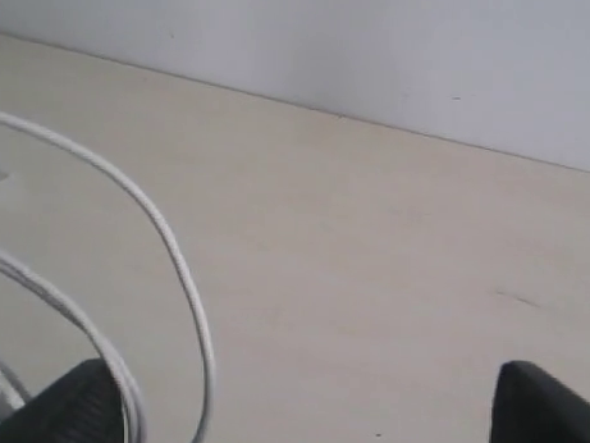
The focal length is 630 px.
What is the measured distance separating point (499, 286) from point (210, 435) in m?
0.227

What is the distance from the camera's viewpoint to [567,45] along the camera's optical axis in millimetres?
448

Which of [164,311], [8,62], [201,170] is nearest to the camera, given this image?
[164,311]

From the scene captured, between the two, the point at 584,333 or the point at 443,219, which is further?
the point at 443,219

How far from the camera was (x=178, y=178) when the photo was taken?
52.3cm

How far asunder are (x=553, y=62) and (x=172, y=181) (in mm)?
307

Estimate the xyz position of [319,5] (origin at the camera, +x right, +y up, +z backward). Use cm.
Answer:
(1.9, 16.7, -49.3)

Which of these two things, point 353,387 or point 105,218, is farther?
point 105,218

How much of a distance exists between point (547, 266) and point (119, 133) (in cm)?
36.9

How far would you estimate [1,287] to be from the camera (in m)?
0.449

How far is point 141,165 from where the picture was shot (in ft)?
1.745

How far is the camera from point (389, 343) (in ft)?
1.391

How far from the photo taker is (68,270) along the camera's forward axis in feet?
1.516

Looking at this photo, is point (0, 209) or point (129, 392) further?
point (0, 209)

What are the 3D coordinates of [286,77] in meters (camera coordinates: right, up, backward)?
(-0.008, 0.128, -0.561)

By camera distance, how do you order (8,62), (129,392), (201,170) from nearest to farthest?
(129,392) → (201,170) → (8,62)

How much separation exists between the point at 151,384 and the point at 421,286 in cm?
19.8

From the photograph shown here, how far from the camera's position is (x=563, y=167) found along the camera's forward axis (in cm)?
53.5

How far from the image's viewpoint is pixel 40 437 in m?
0.087

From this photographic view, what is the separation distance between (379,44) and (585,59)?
0.151 metres

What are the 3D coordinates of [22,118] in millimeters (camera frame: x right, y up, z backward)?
(-239, 90, -564)

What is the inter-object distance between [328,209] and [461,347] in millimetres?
151

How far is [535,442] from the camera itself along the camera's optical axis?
98 mm
